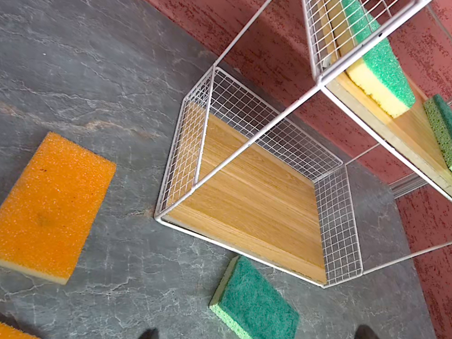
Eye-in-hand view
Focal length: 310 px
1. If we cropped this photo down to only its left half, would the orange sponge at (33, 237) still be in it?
Yes
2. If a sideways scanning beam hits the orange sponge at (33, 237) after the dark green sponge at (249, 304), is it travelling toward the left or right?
Left
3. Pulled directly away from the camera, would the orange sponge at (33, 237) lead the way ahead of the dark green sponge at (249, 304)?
No
